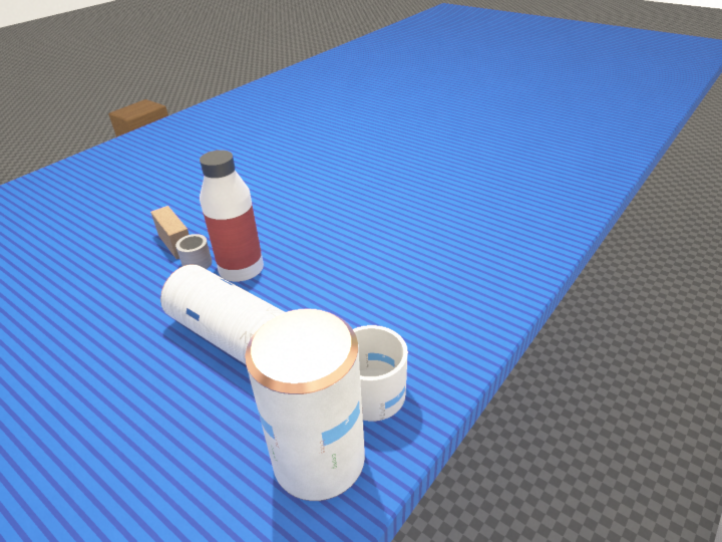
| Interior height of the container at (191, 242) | 2.1 centimeters |
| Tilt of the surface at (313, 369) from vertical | 90 degrees |
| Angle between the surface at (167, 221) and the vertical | 89 degrees |
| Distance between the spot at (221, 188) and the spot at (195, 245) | 11.0 centimeters |
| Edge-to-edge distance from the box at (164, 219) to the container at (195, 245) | 0.5 centimeters |
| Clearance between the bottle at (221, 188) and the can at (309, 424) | 19.2 centimeters |
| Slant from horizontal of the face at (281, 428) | 90 degrees |
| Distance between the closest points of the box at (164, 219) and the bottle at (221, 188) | 3.9 centimeters |
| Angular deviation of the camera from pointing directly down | 51 degrees |
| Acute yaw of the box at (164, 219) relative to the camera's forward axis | 34 degrees |
